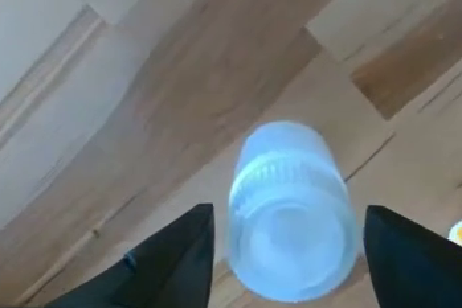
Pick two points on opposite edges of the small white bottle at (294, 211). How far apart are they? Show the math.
Physical size ≈ 3.1 cm
Edge pixels: (228, 211), (354, 211)
Apparent size = 354 − 228 = 126 px
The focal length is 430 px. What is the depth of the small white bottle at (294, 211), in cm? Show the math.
Depth = focal length × physical size / apparent size = 430 × 3.1 / 126 = 10.6 cm
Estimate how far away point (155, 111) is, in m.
0.16
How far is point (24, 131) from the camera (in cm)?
16.0
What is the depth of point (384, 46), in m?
0.15
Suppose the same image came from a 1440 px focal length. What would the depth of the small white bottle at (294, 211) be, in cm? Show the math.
Depth = focal length × physical size / apparent size = 1440 × 3.1 / 126 = 35.4 cm
